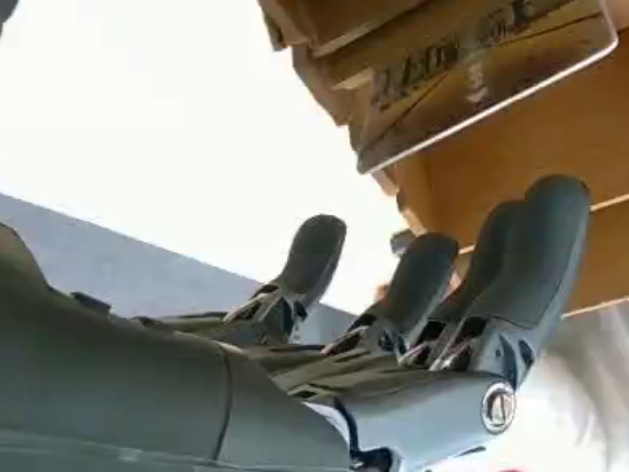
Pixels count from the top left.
[INFO] closer to viewer the card near <490, 58> vs the surface at <246, 130>: the card near <490, 58>
[INFO] closer to viewer the surface at <429, 0> vs the surface at <511, 56>: the surface at <511, 56>
[INFO] closer to viewer the surface at <193, 53> vs the surface at <358, 251>: the surface at <193, 53>
